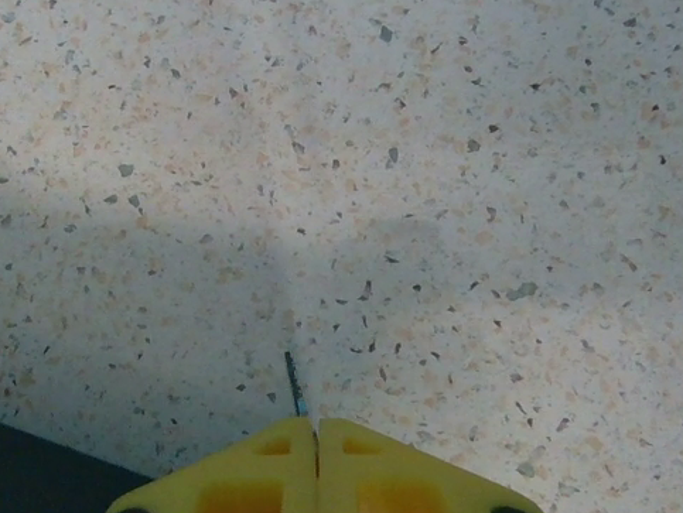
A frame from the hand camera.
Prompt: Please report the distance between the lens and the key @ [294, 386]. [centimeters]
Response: 14.4 centimeters

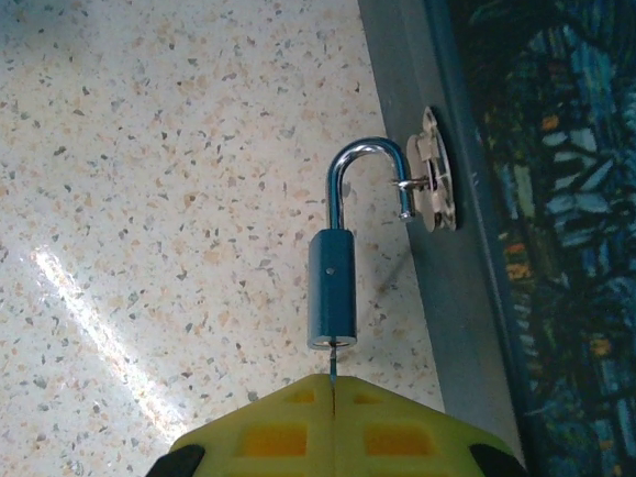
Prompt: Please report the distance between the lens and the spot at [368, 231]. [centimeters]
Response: 14.1 centimeters

